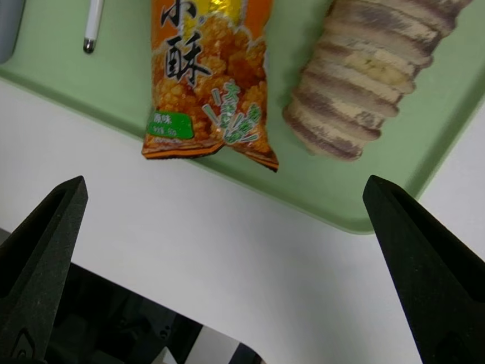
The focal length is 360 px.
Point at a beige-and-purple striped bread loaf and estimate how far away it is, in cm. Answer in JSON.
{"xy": [382, 35], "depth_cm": 20.0}
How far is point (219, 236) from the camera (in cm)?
30.5
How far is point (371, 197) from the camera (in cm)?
11.4
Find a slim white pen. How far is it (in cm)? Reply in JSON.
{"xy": [87, 41], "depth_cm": 27.0}
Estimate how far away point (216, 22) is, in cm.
20.5
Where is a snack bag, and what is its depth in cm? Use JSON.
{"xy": [208, 115], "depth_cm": 22.4}
